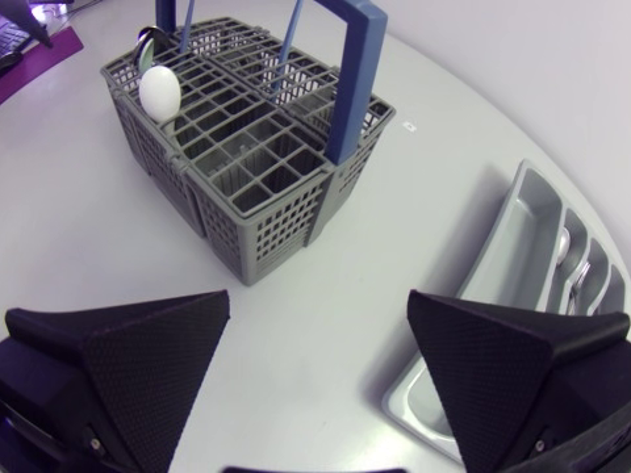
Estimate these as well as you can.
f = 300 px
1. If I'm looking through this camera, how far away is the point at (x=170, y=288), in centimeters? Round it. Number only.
23
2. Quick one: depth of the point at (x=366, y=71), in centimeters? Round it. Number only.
12
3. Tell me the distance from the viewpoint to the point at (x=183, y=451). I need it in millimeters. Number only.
174
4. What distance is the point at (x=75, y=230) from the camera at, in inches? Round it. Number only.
9
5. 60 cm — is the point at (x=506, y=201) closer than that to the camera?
yes
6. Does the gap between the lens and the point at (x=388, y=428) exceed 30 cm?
no
